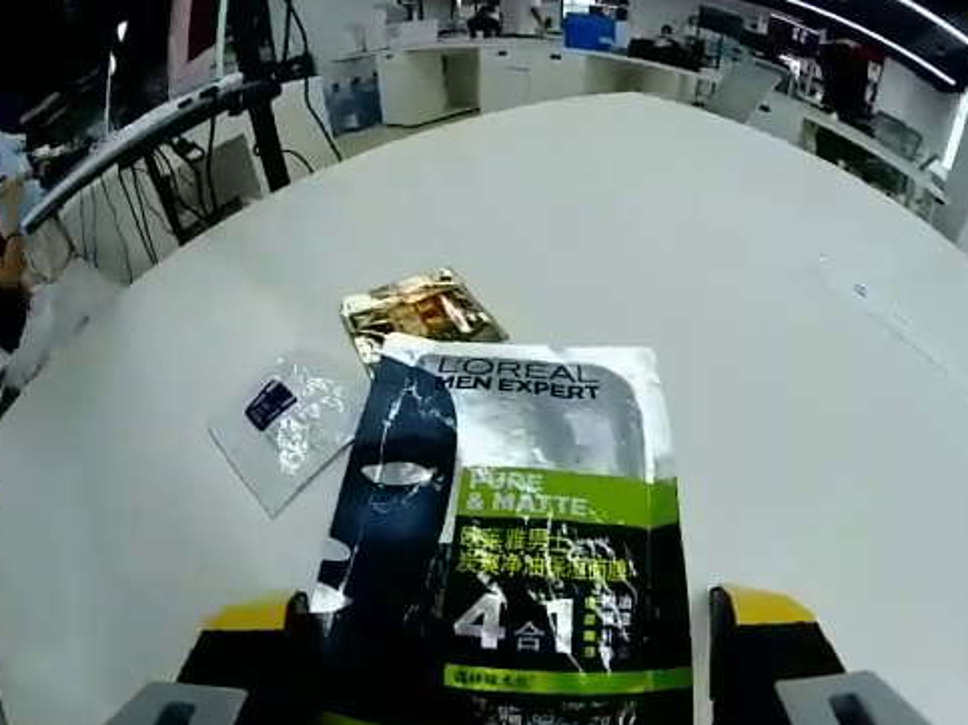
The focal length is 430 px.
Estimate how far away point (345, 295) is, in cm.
21.9
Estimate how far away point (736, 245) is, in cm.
25.8
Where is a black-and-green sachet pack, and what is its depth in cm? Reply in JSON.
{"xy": [506, 555], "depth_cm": 12.6}
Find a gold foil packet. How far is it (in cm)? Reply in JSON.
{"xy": [411, 309], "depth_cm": 20.4}
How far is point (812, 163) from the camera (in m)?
0.483
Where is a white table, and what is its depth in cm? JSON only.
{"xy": [818, 173], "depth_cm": 44.2}
